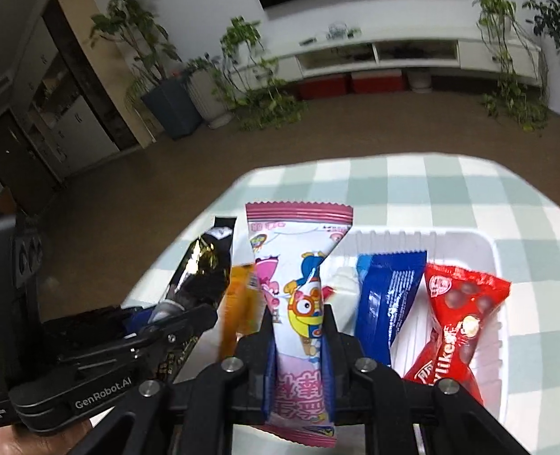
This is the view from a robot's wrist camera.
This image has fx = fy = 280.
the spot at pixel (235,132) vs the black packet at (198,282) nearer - The black packet at (198,282).
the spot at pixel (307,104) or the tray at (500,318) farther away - The spot at pixel (307,104).
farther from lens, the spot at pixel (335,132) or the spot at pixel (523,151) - The spot at pixel (335,132).
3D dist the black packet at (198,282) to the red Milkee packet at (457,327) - 17.8 cm.
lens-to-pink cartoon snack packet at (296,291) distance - 10.0 cm.
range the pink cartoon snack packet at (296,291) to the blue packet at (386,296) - 10.6 cm.
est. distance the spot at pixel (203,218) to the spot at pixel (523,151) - 133.6 cm.
